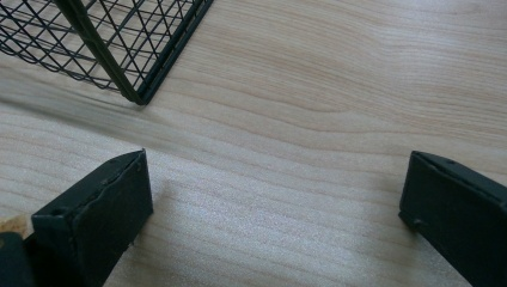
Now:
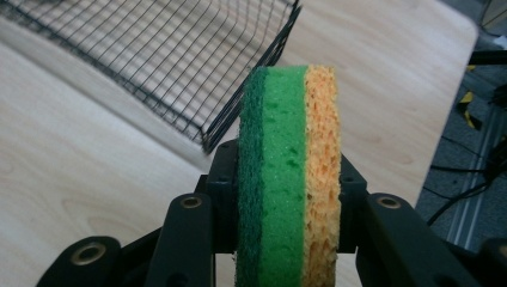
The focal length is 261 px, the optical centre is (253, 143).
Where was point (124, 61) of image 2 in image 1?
out of view
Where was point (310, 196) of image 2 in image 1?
moved
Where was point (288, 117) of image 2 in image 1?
moved
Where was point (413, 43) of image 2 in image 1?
out of view
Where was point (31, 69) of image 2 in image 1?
out of view
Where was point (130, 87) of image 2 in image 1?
out of view
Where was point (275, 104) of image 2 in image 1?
moved
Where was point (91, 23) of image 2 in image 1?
out of view
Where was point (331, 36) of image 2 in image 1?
out of view
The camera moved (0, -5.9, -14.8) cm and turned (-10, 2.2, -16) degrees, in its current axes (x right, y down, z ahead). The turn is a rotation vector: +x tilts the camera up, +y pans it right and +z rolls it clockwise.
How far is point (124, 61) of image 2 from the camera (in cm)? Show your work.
Same point in image 1: out of view, so can't triangulate
Depth ≈ 27.0 cm
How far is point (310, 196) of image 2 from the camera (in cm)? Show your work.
Same point in image 1: it moved, so can't triangulate
Depth ≈ 6.5 cm
